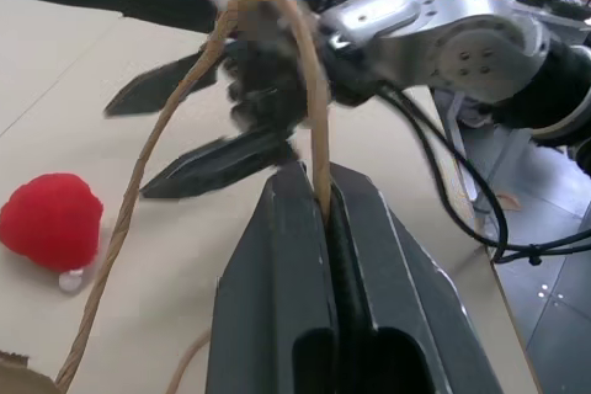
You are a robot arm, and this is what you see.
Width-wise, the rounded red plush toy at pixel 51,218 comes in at 6 cm.
